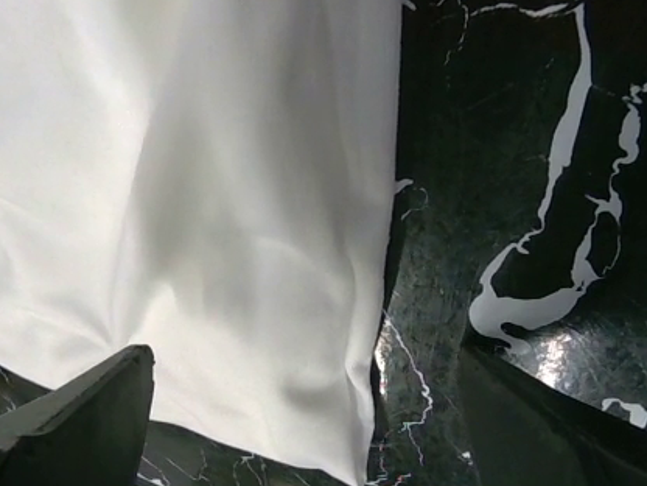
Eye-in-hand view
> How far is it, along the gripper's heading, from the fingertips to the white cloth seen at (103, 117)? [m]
0.024 m.
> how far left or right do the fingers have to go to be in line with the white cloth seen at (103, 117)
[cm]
Left 4.1 cm.
